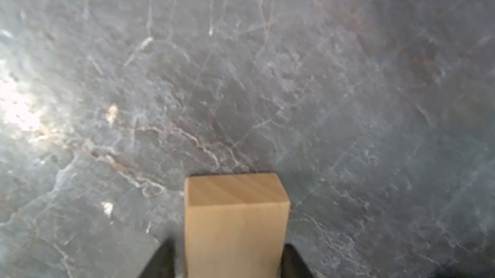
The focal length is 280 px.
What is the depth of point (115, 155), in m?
0.083
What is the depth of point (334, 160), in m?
0.096
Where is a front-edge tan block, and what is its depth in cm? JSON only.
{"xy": [235, 206], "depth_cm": 7.7}
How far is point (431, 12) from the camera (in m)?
0.082
